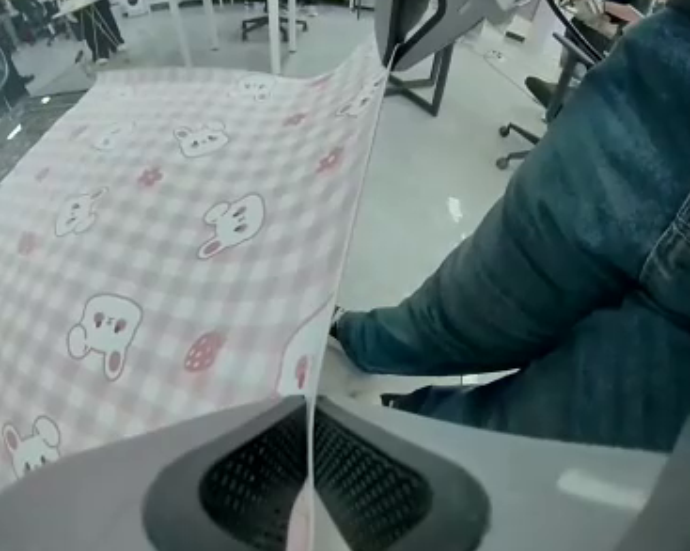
the point at (345, 46) vs the point at (38, 205) farther = point at (345, 46)
Euclidean the point at (423, 200)–the point at (345, 46) (m) = 1.80
distance the point at (266, 46) to the point at (277, 53) (m) = 0.62
less depth (the point at (423, 200) vs the point at (277, 53)) = point at (423, 200)
